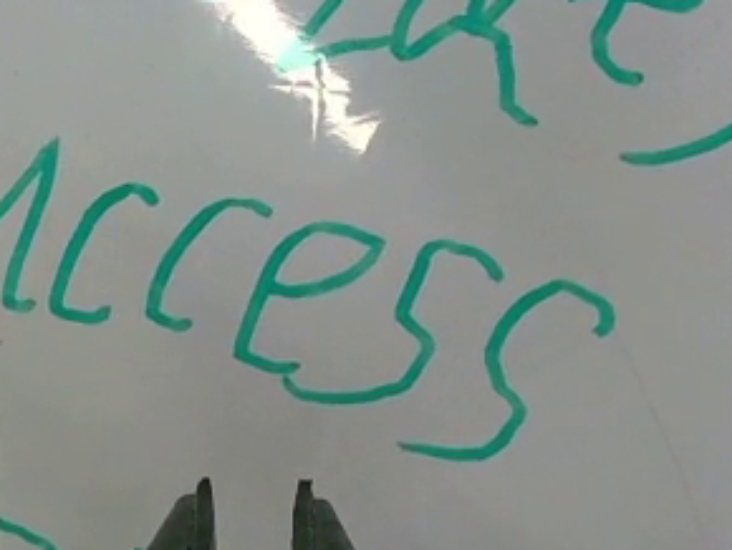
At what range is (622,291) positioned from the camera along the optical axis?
7.25 inches

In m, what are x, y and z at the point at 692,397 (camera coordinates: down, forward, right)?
(0.023, 0.187, 0.061)

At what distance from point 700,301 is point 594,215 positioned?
2.5 centimetres

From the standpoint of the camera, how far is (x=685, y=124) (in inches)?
7.05

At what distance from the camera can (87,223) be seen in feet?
0.613

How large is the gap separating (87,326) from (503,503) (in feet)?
0.289

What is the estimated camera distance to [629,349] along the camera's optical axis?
0.186 metres

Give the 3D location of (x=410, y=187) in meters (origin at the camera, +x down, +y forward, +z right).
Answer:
(-0.015, 0.183, 0.008)

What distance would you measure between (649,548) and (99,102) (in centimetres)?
13.5

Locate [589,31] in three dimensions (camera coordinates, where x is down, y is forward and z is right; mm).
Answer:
(-41, 177, 38)

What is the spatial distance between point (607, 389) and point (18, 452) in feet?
0.383

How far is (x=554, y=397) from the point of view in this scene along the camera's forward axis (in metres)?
0.188

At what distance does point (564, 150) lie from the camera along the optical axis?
7.11 inches

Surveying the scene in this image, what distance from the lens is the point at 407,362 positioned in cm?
18.8

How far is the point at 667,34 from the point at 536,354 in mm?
60

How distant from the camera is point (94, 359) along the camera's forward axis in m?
0.191

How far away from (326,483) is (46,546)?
0.061 metres

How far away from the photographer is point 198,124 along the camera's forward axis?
18.3cm
